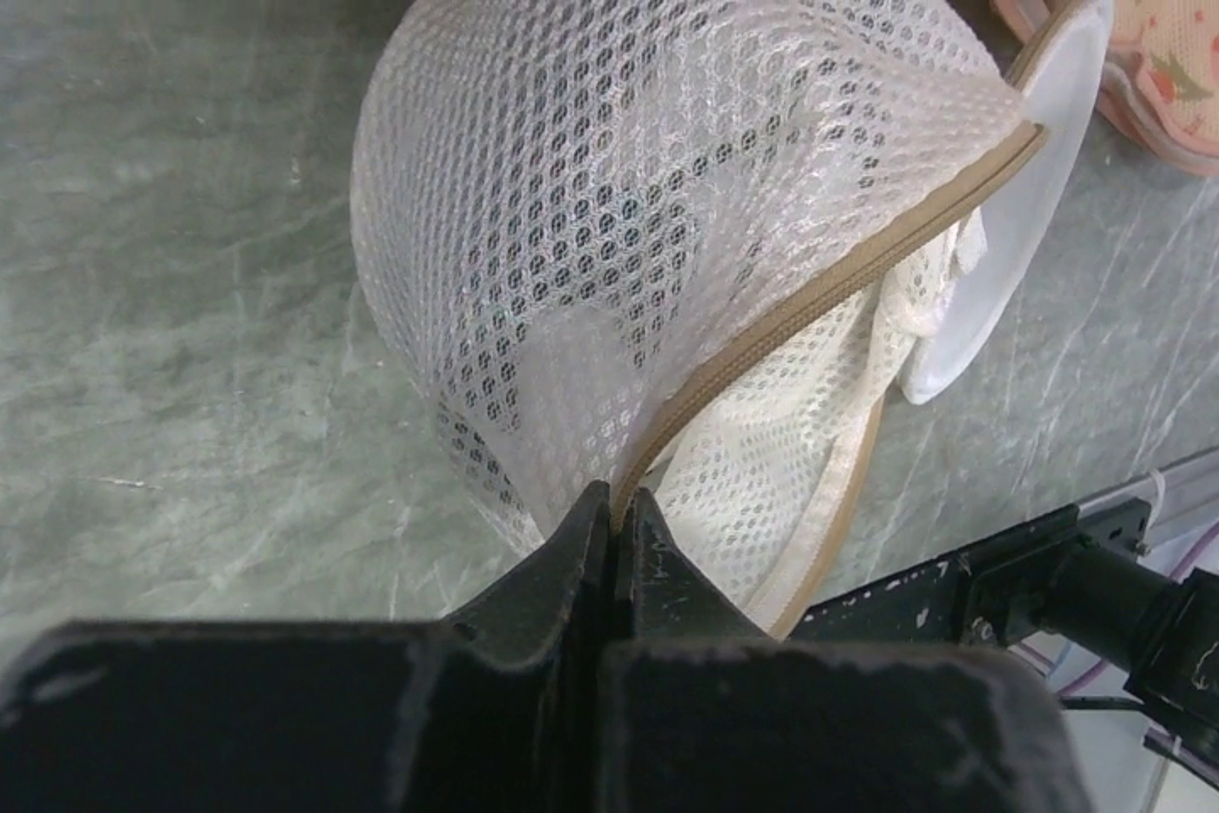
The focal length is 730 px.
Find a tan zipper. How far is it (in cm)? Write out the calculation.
Location: (952, 202)
Endpoints: (620, 482), (1022, 122)
Size in pixels = sqrt((1022 - 620)^2 + (482 - 122)^2) = 540 px
Real size: about 9.3 cm
Distance from the camera = focal length * real size / size in pixels = 730 * 9.3 / 540 = 12.6 cm
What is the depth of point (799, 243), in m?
0.113
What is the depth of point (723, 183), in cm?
11.8
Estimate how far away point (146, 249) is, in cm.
18.2
